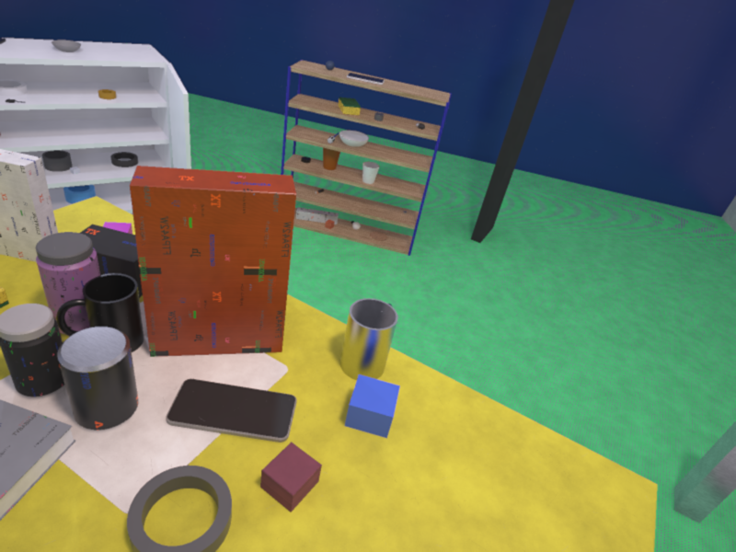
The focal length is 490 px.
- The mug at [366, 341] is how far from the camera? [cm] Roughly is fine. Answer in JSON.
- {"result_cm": 69}
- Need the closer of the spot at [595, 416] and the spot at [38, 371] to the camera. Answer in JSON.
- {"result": "spot at [38, 371]"}
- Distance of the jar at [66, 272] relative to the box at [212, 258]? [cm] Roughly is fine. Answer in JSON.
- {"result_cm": 20}
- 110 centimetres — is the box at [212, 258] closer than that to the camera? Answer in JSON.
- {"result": true}
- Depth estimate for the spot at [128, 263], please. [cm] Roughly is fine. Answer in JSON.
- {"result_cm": 77}
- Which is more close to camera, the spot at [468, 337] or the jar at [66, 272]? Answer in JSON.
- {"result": "jar at [66, 272]"}
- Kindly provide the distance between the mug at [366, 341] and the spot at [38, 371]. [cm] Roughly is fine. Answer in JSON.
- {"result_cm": 41}
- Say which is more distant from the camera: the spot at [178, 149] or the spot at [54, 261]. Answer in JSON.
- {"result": "spot at [178, 149]"}
